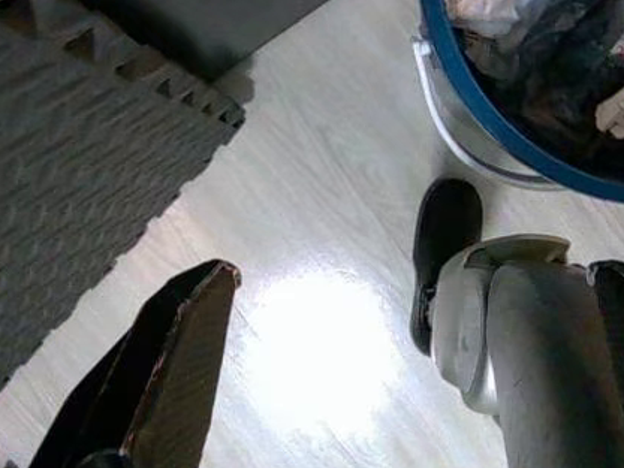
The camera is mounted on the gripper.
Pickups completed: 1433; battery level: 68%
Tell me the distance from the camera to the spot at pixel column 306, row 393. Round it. About 0.67 m
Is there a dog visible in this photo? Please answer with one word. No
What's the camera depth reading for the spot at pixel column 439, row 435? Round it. About 0.66 m
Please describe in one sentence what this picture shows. The picture shows a pale, wood-patterned floor with a bright reflection, a dark textured mat with a toothed edge, a blue-rimmed bucket holding assorted items, and dark gripper parts at the lower edge.
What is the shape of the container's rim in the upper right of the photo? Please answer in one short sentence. The rim is curved and appears round.
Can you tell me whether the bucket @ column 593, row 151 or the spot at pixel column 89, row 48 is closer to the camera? The spot at pixel column 89, row 48
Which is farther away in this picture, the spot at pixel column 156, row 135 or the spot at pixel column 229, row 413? The spot at pixel column 229, row 413
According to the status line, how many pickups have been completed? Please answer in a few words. 1433 pickups
